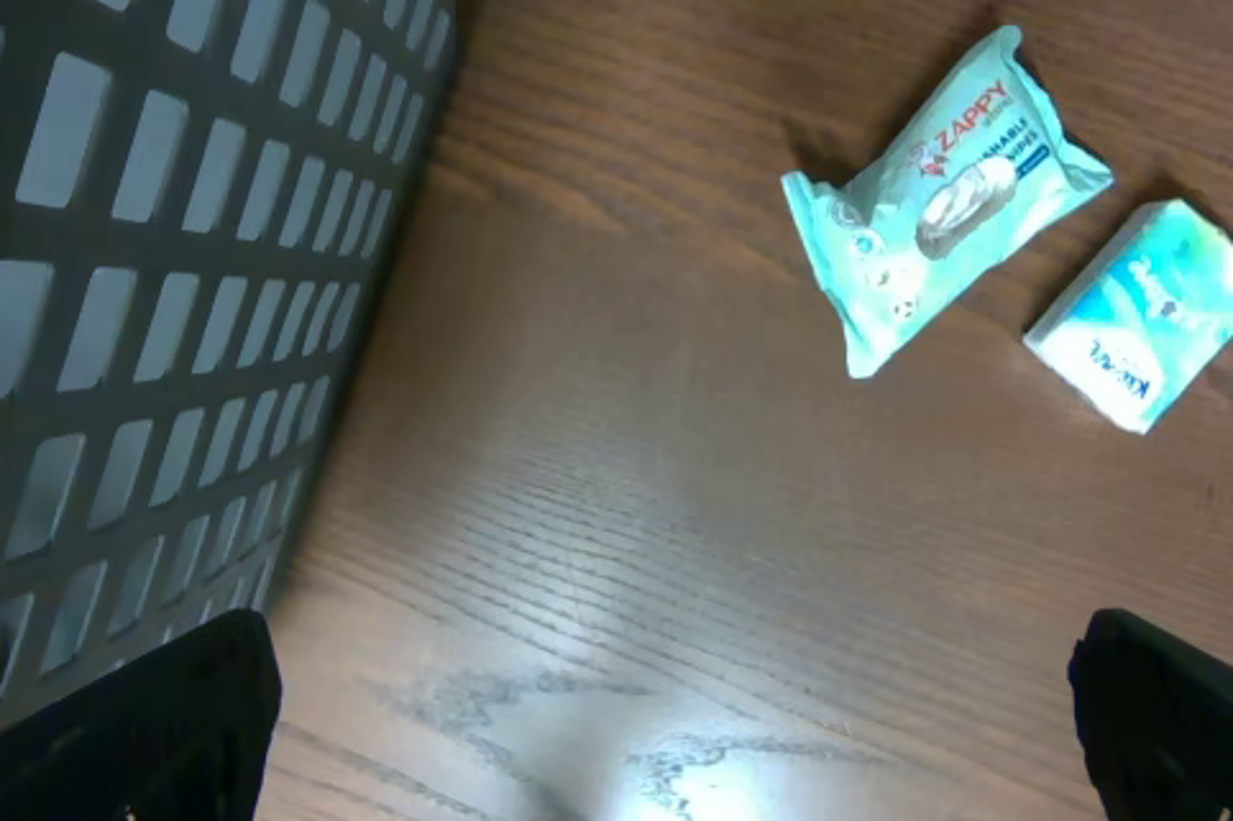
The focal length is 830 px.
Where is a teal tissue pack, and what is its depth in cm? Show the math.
Location: (981, 175)
Endpoints: (820, 281), (1058, 117)
Size in the image = sqrt((1058 - 820)**2 + (281 - 117)**2) = 289 px
Actual size ~ 10.3 cm
Depth = focal length * actual size / size in the image = 830 * 10.3 / 289 = 29.6 cm
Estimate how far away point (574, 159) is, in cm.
34.5
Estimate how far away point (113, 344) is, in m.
0.177
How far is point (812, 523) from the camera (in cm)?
34.3
